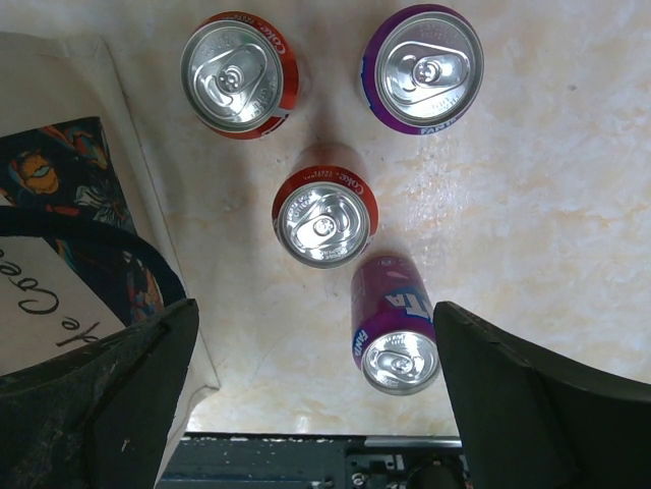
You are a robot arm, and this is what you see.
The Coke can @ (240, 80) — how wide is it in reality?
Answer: I'd say 6.0 cm.
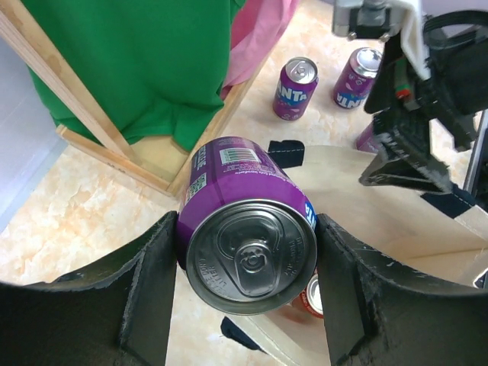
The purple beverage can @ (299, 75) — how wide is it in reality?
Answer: I'd say 5.9 cm.
